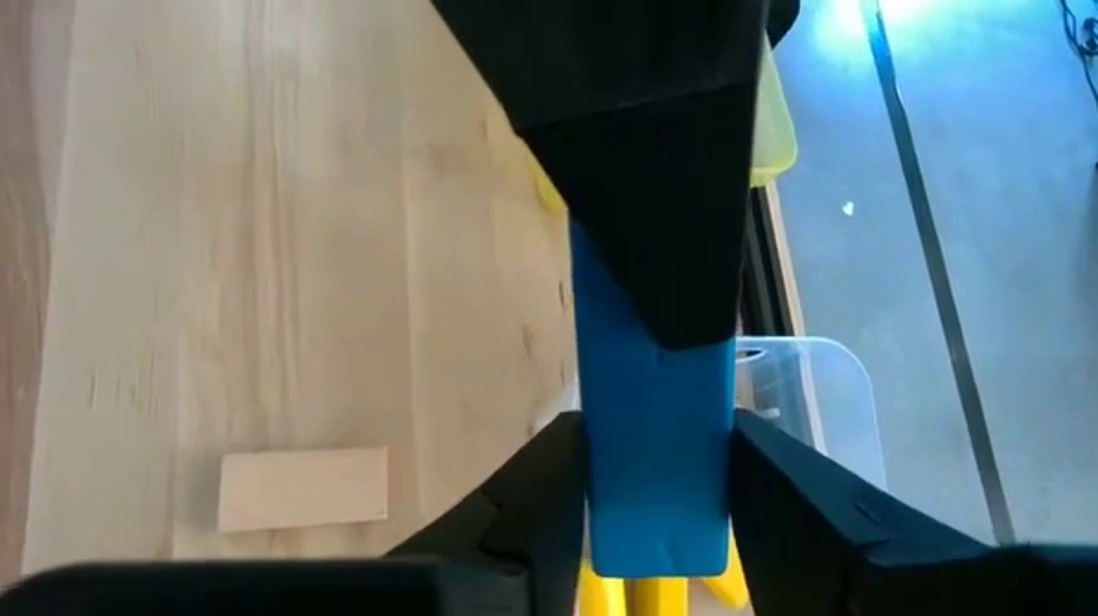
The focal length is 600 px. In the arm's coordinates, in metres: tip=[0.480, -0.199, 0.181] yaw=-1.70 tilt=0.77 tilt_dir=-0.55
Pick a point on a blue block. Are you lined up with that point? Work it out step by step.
Blue block: at (655, 392)
Spot straight below the gripper: (656, 434)
Error right in the image ≈ -0.009 m
Error up in the image ≈ 0.003 m
Image right, in the arm's axes = (cos(yaw), sin(yaw)) = (cos(-1.70), sin(-1.70)) = (-0.129, -0.992)
Image up, in the arm's axes = (-sin(yaw), cos(yaw)) = (0.992, -0.129)
Move = error right × image right + error up × image up = -0.009 × (-0.129, -0.992) + 0.003 × (0.992, -0.129) = (0.004, 0.009) m
Goal = tip + move = (0.480, -0.199) + (0.004, 0.009) = (0.484, -0.190) m
Distance to move = √(0.004² + 0.009²) = 0.010 m
Lined up (within 0.02 m)? 0.010 < 0.02, so yes
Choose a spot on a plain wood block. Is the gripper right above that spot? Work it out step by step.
Plain wood block: at (291, 488)
Spot straight below the gripper: (656, 434)
Error right in the image ≈ -0.074 m
Error up in the image ≈ -0.002 m
Image right, in the arm's axes = (cos(yaw), sin(yaw)) = (cos(-1.70), sin(-1.70)) = (-0.129, -0.992)
Image up, in the arm's axes = (-sin(yaw), cos(yaw)) = (0.992, -0.129)
Move = error right × image right + error up × image up = -0.074 × (-0.129, -0.992) + (-0.002) × (0.992, -0.129) = (0.008, 0.074) m
Goal = tip + move = (0.480, -0.199) + (0.008, 0.074) = (0.488, -0.125) m
Distance to move = √(0.008² + 0.074²) = 0.074 m
Lined up (within 0.02 m)? 0.074 ≥ 0.02, so no
